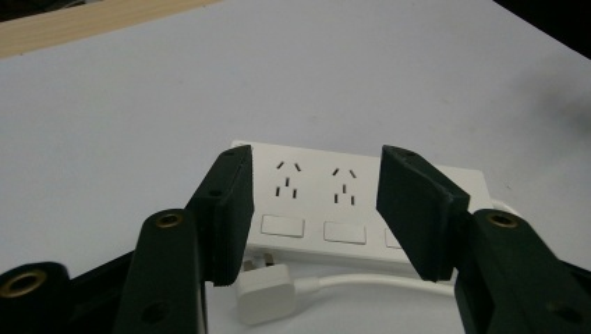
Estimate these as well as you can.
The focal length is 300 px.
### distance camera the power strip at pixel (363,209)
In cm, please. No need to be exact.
It's about 22 centimeters away.

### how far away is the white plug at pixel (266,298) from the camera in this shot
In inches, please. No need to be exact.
Looks like 7 inches.

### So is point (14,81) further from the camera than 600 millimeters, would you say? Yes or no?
No

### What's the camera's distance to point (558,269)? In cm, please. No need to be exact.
Its depth is about 6 centimeters.

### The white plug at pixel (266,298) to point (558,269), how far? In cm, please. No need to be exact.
Best guess: 15 centimeters.

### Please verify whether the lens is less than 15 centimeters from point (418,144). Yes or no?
No

